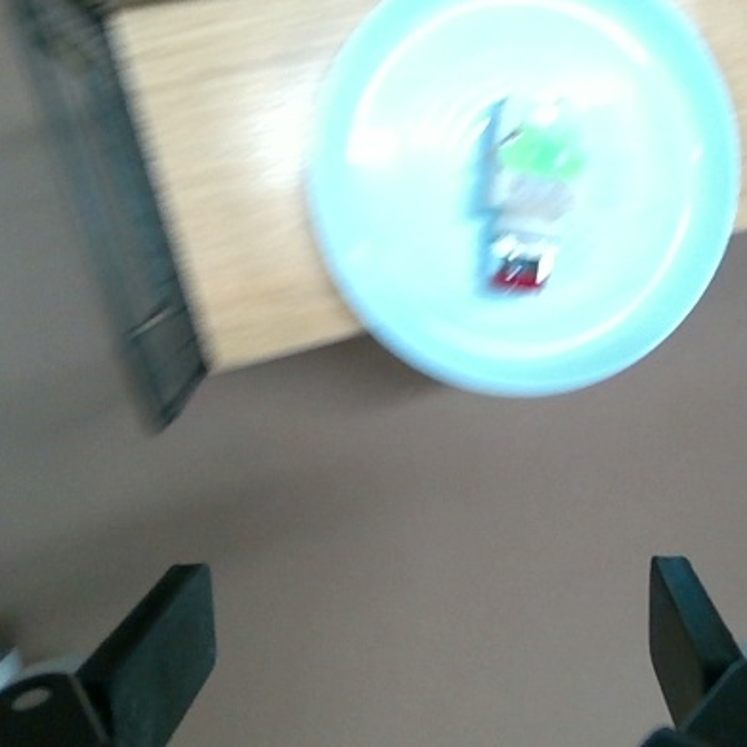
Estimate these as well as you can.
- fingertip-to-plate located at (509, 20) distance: 23.3 centimeters
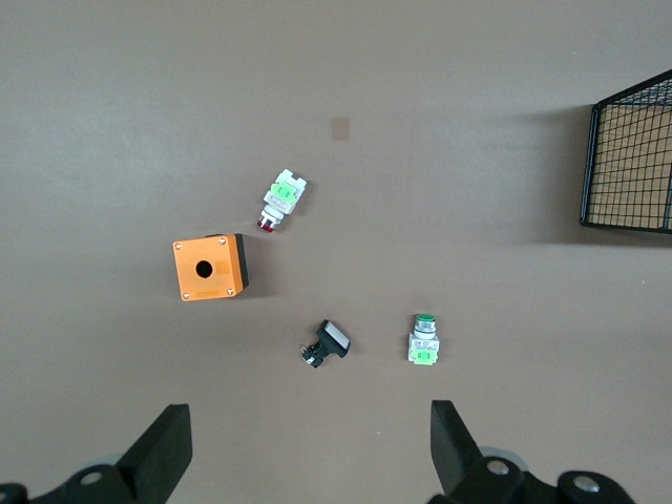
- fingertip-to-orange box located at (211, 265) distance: 38.2 centimeters
